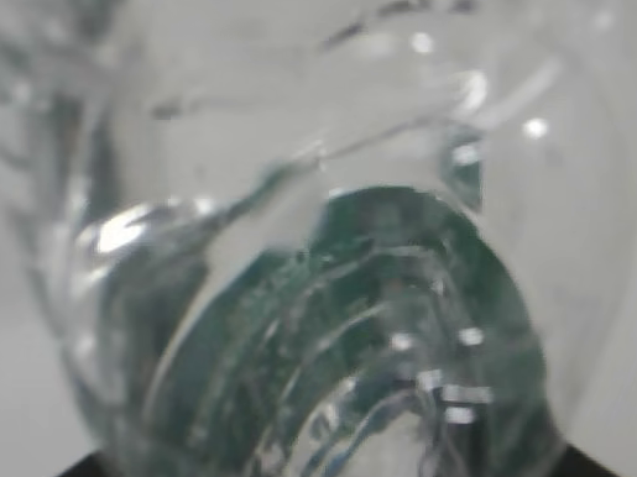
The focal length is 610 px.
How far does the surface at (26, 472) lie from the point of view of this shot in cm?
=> Its depth is about 27.5 cm.
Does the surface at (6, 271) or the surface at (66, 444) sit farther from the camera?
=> the surface at (66, 444)
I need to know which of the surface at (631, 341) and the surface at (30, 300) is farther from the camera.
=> The surface at (631, 341) is more distant.
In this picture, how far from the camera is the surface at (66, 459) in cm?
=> It's roughly 29.1 cm from the lens.
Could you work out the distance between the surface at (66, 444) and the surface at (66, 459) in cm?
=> Just about 0.8 cm.
